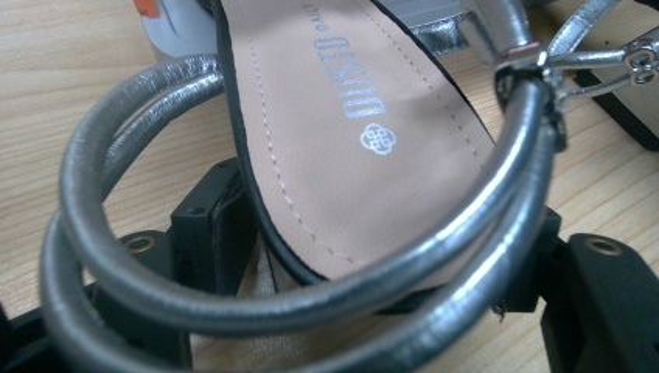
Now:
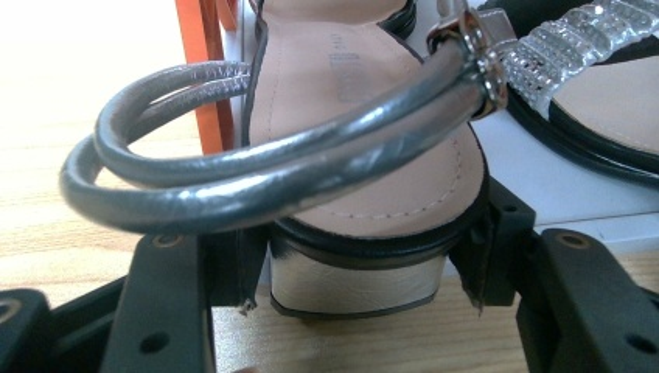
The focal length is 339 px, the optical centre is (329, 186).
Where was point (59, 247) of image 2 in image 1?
out of view
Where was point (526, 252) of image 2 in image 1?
on the gripper
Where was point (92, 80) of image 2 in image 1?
out of view
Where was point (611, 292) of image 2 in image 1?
on the gripper
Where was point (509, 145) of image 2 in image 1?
out of view
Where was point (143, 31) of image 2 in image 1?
out of view
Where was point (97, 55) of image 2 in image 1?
out of view
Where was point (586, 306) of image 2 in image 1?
on the gripper
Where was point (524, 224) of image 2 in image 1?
on the gripper
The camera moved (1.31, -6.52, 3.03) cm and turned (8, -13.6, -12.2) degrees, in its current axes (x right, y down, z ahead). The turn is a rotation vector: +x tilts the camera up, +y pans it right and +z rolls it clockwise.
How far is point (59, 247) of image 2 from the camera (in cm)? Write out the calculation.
In image 1: out of view, so can't triangulate
Depth ≈ 12.1 cm
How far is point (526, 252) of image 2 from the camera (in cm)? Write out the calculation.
In image 1: it moves with the camera, so can't triangulate
Depth ≈ 7.5 cm
